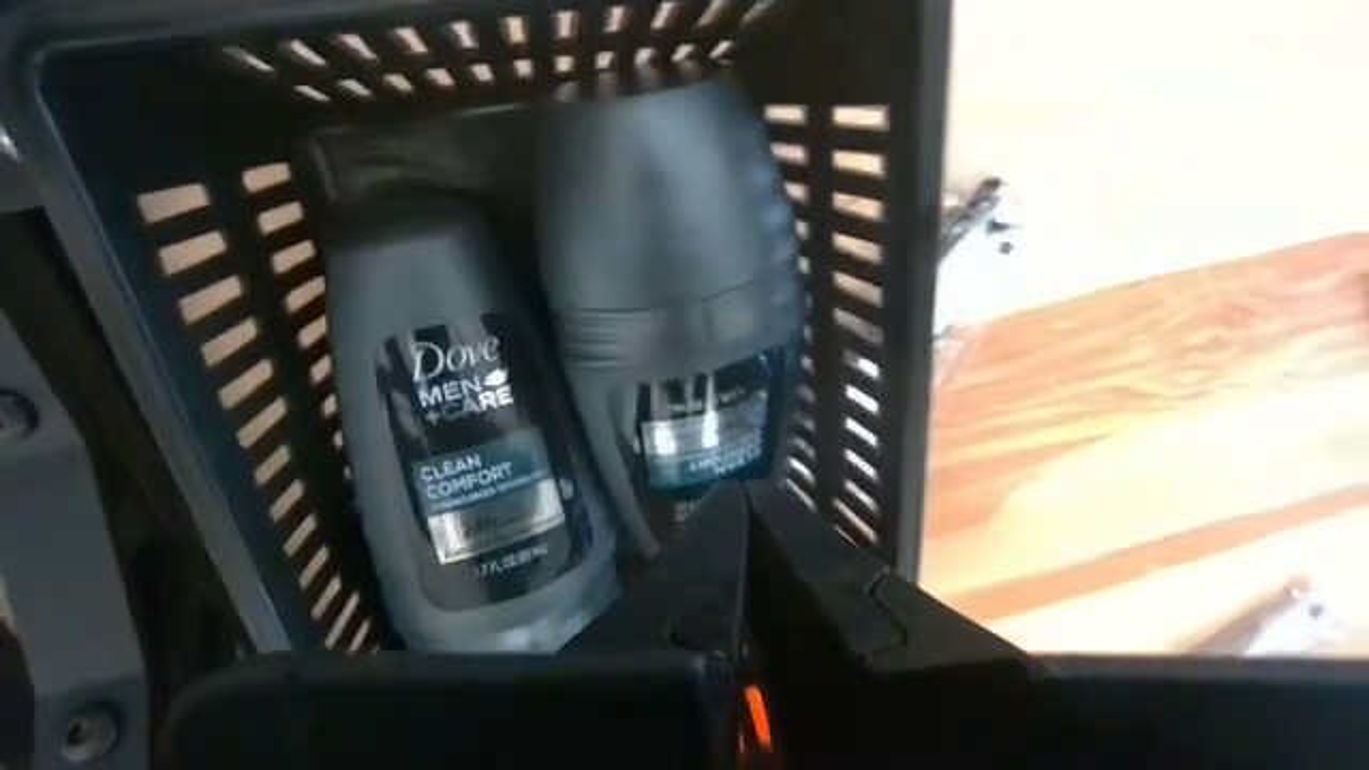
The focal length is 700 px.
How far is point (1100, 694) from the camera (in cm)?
3.4
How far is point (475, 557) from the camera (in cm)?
12.4
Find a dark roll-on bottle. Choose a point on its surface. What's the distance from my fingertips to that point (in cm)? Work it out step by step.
Where the fingertips would meet: at (753, 512), depth ≈ 11.0 cm
Dark roll-on bottle: at (672, 281), depth ≈ 10.9 cm
Ahead = object depth − fingertip depth = 10.9 − 11.0 = -0.1 cm
Right of the fingertips ≈ -1.3 cm
Down from the fingertips ≈ -3.6 cm
Total distance = √(ahead² + right² + down²) = √((-0.1)² + (-1.3)² + (-3.6)²) = 3.8 cm
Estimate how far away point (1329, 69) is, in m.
0.164
